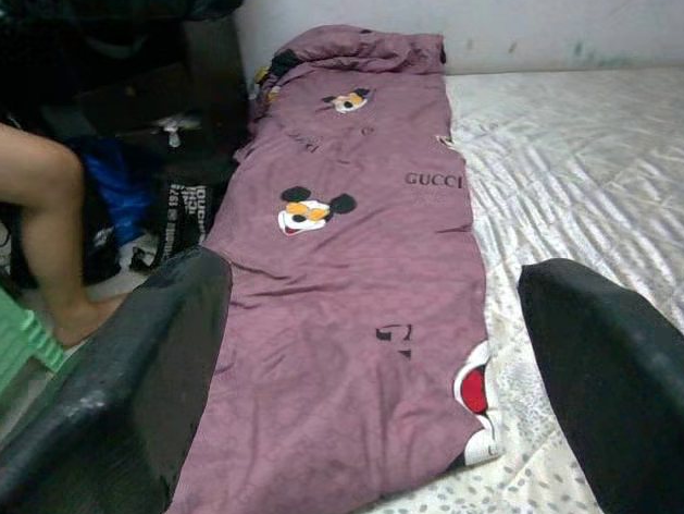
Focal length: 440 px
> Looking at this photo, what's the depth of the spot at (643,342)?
0.065 m
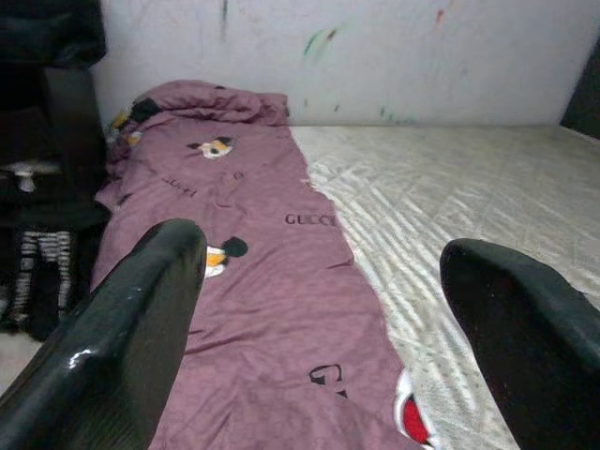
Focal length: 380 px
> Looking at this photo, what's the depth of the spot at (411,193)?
0.950 m
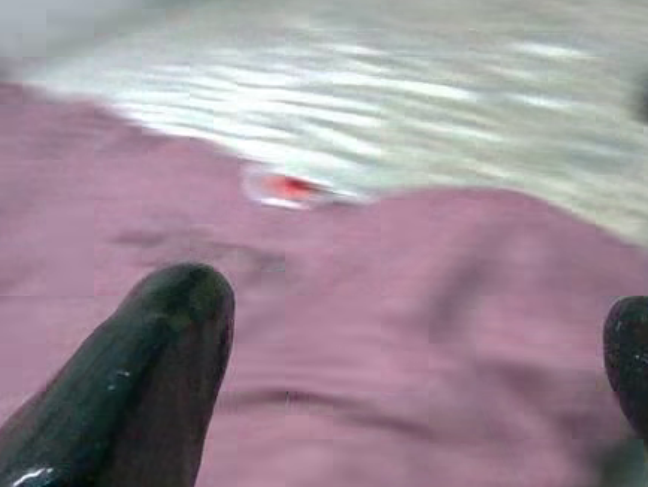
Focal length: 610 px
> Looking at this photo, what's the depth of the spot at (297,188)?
0.462 m
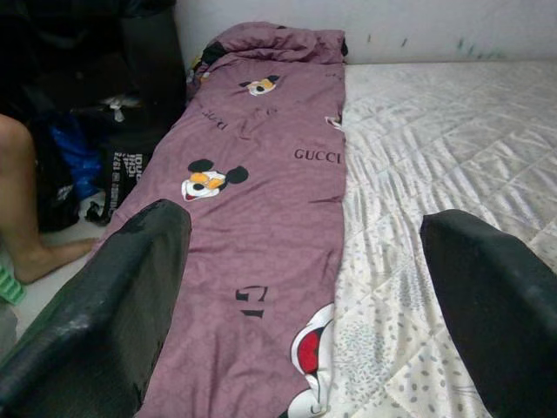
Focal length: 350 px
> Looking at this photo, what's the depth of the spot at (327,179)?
0.682 m
